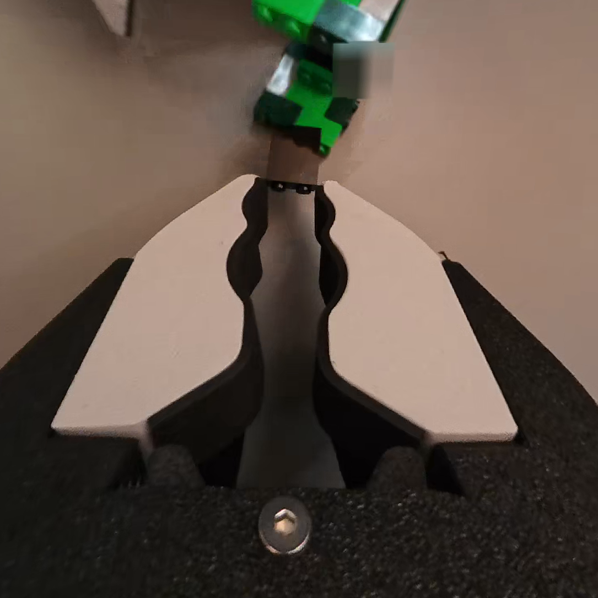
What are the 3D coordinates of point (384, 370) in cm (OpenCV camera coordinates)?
(1.4, 1.1, 7.5)

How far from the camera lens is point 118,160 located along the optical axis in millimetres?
153

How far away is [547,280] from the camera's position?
0.543ft

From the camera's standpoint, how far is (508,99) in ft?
0.558

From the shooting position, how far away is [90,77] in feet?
0.505

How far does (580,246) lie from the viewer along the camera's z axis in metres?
0.168

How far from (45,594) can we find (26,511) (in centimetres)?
1.2

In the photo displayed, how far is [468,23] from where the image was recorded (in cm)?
17.1

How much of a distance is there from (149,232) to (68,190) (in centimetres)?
3.3

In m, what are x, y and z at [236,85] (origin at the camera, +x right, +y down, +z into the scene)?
(-0.024, -0.083, 0.159)

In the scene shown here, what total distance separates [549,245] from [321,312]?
0.294ft

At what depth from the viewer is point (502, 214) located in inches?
6.53

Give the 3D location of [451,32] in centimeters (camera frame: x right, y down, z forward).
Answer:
(6.4, -11.2, 17.0)

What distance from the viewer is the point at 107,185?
0.152 m

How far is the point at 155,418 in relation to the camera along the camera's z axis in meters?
0.068
